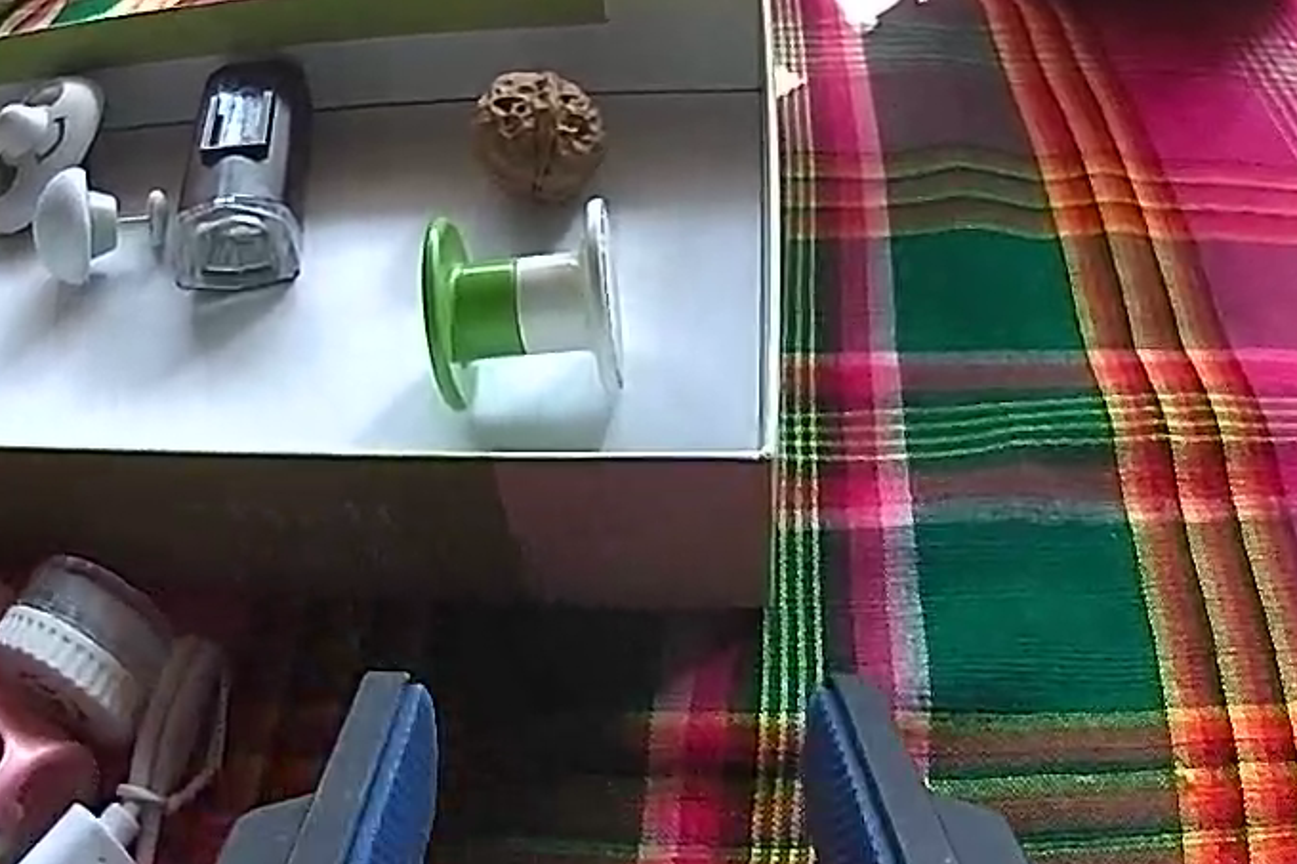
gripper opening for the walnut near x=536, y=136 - 2.7 centimetres
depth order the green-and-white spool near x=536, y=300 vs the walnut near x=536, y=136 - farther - the walnut
